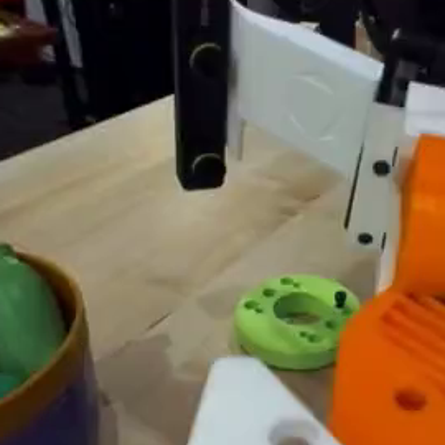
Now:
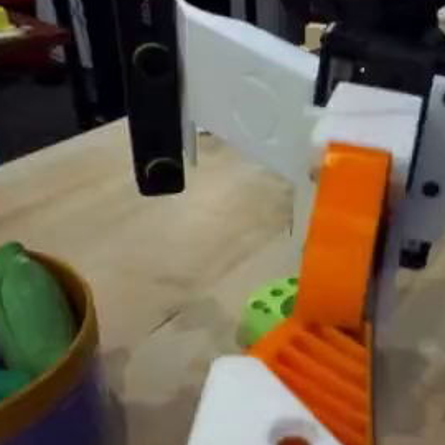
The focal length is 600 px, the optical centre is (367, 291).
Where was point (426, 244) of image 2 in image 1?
moved
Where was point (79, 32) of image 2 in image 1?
[69, 31]
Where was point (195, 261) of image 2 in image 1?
[186, 261]
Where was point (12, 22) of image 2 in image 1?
[0, 21]
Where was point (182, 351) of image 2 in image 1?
[174, 352]
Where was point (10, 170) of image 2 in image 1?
out of view
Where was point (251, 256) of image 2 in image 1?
[243, 256]
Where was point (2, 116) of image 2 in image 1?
out of view
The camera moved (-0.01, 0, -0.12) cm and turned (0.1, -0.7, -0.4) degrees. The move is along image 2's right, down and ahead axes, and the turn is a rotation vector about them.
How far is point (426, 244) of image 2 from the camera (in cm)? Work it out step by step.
Same point in image 1: it moved, so can't triangulate
Depth by eye ≈ 26.7 cm
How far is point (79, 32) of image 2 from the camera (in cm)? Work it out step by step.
Same point in image 1: (69, 31)
Lens distortion: small
With the camera's turn undone = (69, 31) rotated by (-0.1, 0.7, 0.4) degrees = (80, 32)
Shift in x = 80 − 79 = 1 px, too small to triangulate
Depth by eye ≈ 262.0 cm
